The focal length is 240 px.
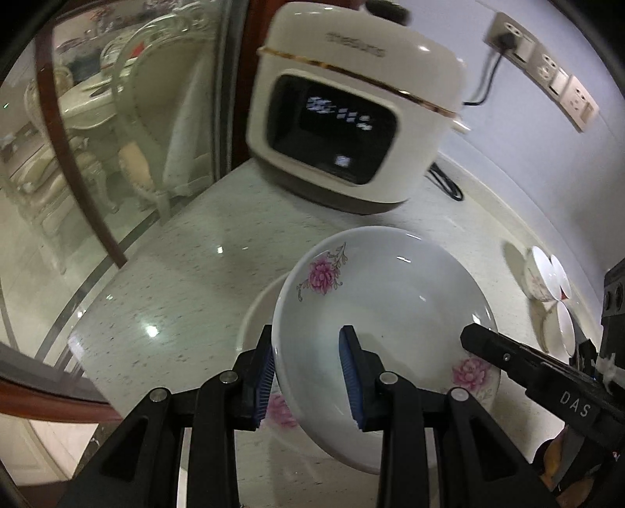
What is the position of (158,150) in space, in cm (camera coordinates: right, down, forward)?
(-39.9, -30.4, 49.1)

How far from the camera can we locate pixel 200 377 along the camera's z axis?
0.133 m

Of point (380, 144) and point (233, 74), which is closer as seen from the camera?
point (380, 144)

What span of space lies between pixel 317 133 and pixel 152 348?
191 mm

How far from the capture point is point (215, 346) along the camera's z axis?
5.75 inches

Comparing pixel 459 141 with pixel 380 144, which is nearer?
pixel 380 144

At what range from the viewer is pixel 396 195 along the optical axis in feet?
0.614

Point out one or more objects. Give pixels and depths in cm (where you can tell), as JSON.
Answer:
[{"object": "countertop", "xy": [187, 281], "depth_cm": 16.3}, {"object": "floral plate", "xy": [384, 308], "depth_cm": 15.4}, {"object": "bowls", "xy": [547, 281]}, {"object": "wall socket", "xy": [507, 33]}, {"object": "cream rice cooker", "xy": [352, 117], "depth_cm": 14.0}]

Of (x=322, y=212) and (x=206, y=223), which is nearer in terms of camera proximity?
(x=206, y=223)

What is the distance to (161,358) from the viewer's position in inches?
5.12

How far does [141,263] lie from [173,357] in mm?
78

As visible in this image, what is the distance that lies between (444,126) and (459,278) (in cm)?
11.2

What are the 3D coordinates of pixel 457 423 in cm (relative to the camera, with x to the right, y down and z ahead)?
(4.4, 4.7, 5.0)

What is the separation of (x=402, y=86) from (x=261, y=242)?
6.35 inches

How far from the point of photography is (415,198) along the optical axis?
0.310 metres

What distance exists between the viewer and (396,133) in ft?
0.457

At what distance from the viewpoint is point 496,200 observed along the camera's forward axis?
340 mm

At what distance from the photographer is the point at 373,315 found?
0.150 meters
